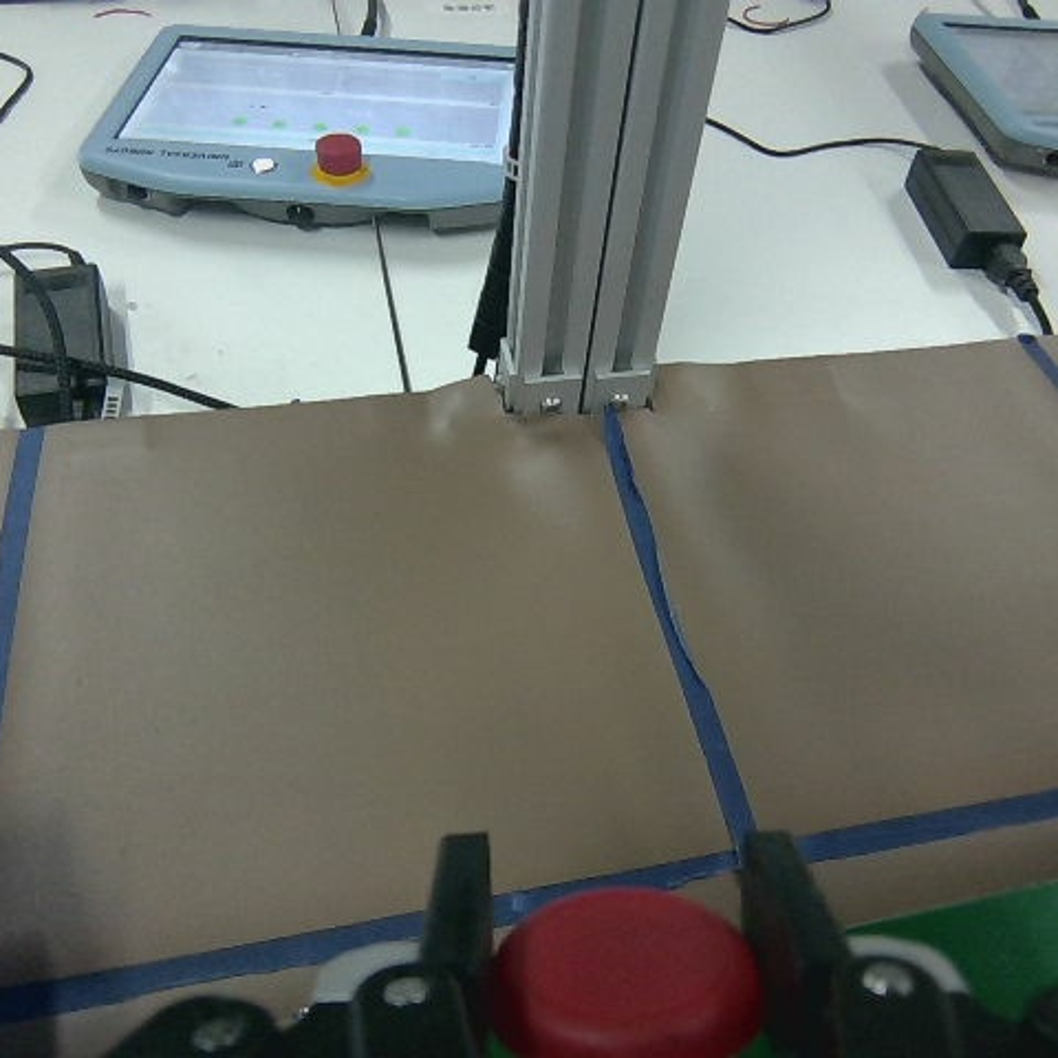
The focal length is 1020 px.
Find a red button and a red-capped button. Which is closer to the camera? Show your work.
Red button: at (340, 153), depth ≈ 61.9 cm
Red-capped button: at (613, 970), depth ≈ 13.6 cm
Comparison: 13.6 < 61.9
Answer: red-capped button
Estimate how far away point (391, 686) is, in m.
0.37
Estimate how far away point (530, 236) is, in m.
0.39
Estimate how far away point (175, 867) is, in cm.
32.1
